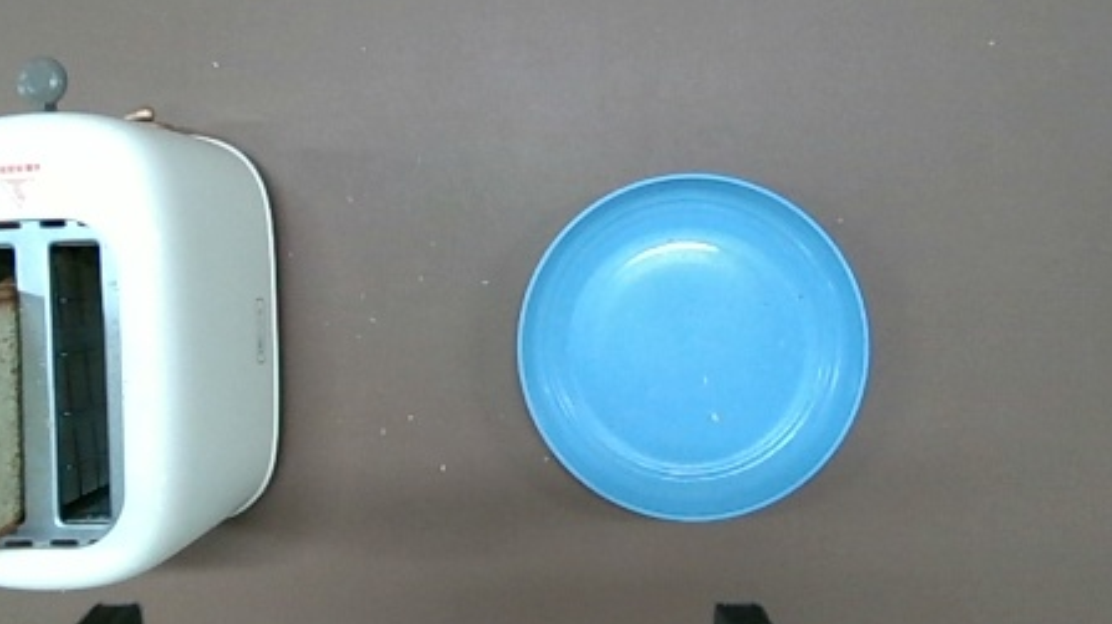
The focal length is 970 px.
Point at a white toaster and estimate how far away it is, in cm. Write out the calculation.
Position in the image: (128, 229)
Opposite edges: (86, 114), (98, 584)
Apparent size = √((98 - 86)² + (584 - 114)²) = 470 px
True size ≈ 21.5 cm
Depth = focal length · true size / apparent size = 970 · 21.5 / 470 = 44.4 cm
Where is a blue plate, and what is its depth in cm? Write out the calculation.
Position in the image: (692, 324)
Opposite edges: (518, 346), (866, 346)
Apparent size = 866 - 518 = 348 px
True size ≈ 19.8 cm
Depth = focal length · true size / apparent size = 970 · 19.8 / 348 = 55.2 cm
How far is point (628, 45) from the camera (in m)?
0.575
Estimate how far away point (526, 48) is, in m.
0.580
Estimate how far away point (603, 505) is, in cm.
57.8
